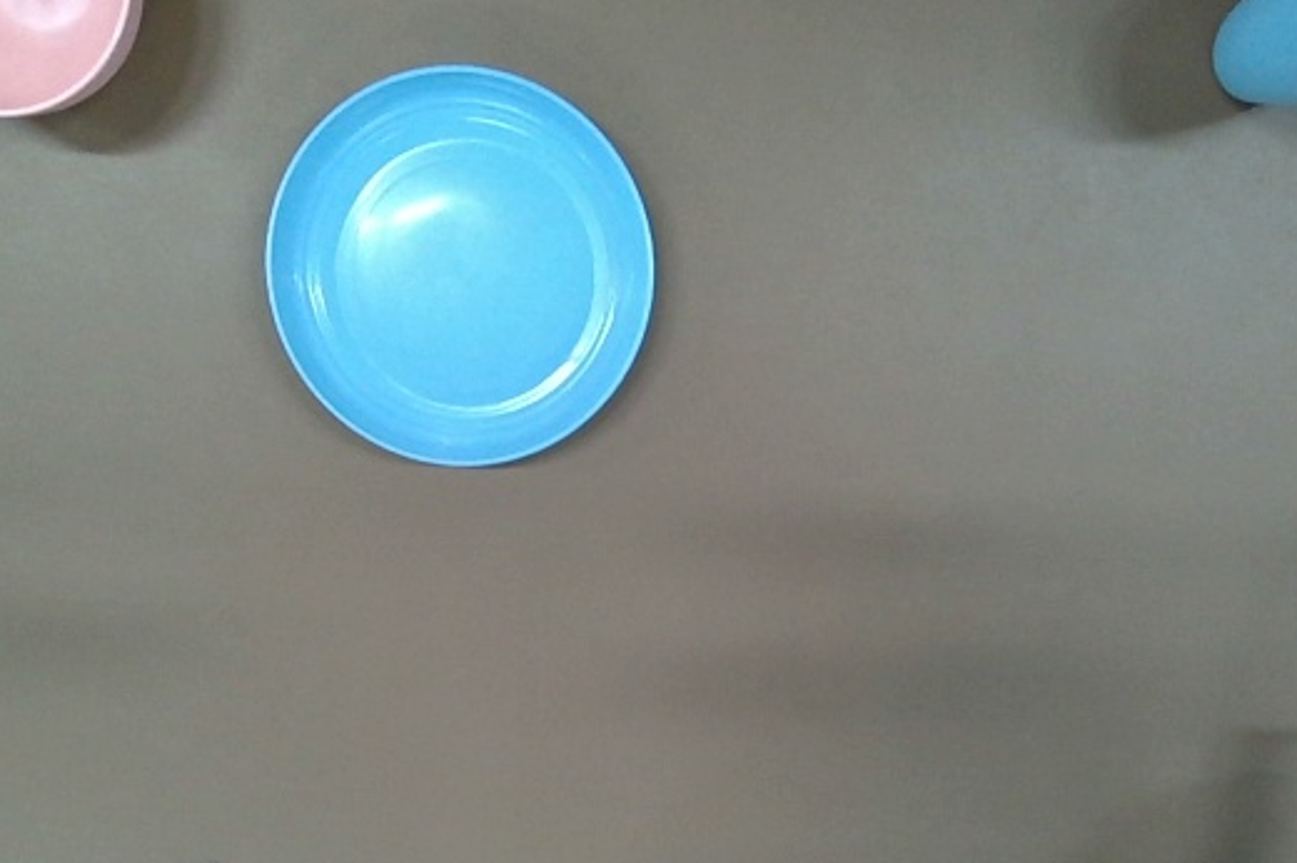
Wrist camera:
To pick up the blue plate @ (465, 263), how wide is it across? Roughly is fine.

Around 203 mm.

what depth is the blue plate @ (465, 263) at
Roughly is fine.

Around 514 mm.

